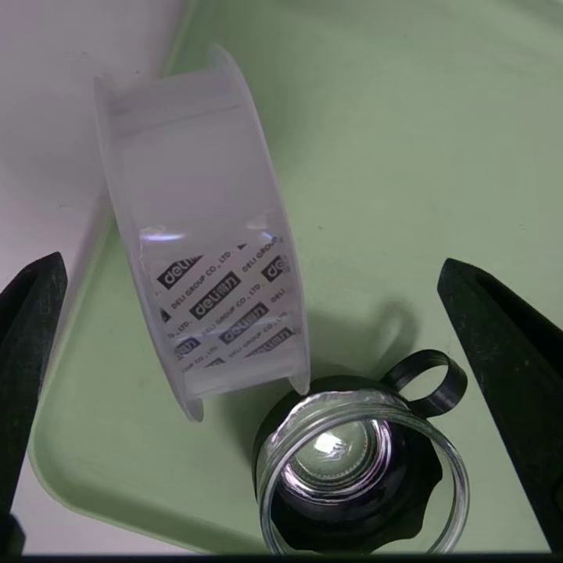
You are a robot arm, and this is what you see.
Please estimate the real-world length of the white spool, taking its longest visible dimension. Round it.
3 inches.
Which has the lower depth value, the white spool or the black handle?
The white spool.
